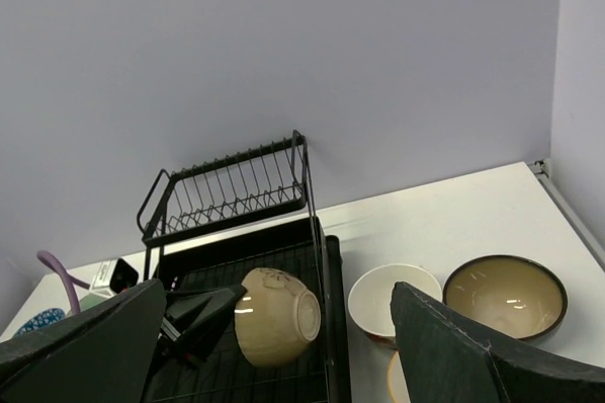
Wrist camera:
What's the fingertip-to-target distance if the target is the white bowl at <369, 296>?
It's 40.5 cm.
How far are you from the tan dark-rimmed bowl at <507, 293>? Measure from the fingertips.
Estimated at 42.2 cm.
